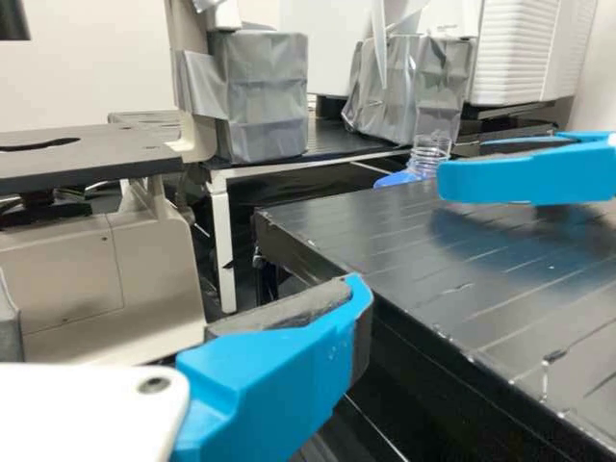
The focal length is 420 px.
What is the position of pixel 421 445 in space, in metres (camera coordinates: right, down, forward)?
(0.049, 0.093, 0.185)

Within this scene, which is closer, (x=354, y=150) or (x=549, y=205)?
(x=549, y=205)

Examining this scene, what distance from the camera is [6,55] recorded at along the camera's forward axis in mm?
767

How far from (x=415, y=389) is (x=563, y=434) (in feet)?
0.20

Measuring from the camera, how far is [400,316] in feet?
0.56

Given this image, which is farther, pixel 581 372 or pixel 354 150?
pixel 354 150

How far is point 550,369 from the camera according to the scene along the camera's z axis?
0.14m

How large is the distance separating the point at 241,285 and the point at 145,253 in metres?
0.14

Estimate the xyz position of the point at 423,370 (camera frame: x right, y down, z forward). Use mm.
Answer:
(45, 54, 165)

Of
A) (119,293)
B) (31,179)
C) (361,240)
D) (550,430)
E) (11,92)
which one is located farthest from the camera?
(11,92)

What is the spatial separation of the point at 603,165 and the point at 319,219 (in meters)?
0.15

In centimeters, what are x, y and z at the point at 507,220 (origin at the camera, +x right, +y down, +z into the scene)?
(12.4, -0.7, 26.2)

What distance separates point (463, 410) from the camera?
0.496ft

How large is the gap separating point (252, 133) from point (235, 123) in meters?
0.02

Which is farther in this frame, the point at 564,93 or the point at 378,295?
the point at 564,93

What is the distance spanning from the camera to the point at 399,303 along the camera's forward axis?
17.4 centimetres

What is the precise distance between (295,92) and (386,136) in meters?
0.14

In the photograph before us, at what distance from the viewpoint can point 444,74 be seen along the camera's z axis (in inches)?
18.02

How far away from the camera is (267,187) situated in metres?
0.83

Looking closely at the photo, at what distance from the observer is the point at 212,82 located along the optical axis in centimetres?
35.8

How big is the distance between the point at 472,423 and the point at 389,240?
0.11 meters

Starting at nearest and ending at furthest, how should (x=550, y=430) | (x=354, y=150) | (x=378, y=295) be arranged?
(x=550, y=430), (x=378, y=295), (x=354, y=150)

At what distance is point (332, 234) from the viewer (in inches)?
9.52
